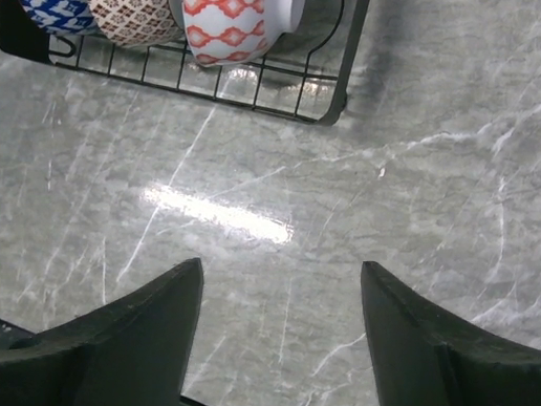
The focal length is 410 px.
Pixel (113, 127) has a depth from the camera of 0.415 meters.
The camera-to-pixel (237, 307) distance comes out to 0.400 meters.
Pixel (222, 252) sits 0.396 meters from the camera.
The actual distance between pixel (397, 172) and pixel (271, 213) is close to 0.116 meters.
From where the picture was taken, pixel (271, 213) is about 0.373 meters away.
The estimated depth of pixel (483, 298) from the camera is 0.321 meters.
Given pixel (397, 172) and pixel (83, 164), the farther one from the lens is pixel (83, 164).
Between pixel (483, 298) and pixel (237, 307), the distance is 0.221 meters.
